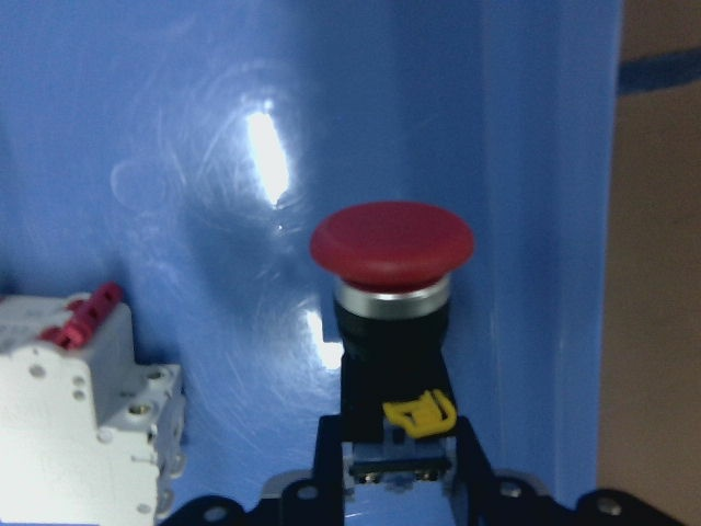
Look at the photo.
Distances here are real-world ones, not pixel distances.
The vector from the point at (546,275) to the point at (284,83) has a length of 114 mm.
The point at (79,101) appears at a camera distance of 153 mm.
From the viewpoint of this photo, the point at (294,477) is 120 mm away.
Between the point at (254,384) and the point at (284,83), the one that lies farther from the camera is the point at (254,384).
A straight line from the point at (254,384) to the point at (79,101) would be 114 mm long.
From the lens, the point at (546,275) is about 186 mm away.
